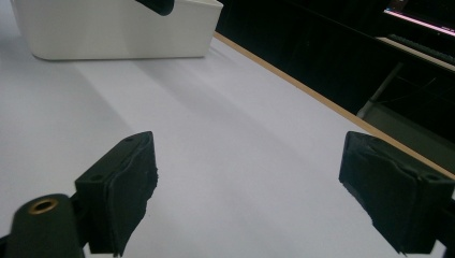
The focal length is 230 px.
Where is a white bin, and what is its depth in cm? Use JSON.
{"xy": [71, 29], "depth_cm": 27.1}
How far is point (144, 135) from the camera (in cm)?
9.2
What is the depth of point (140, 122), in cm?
24.5
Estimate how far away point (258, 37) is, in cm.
155.9
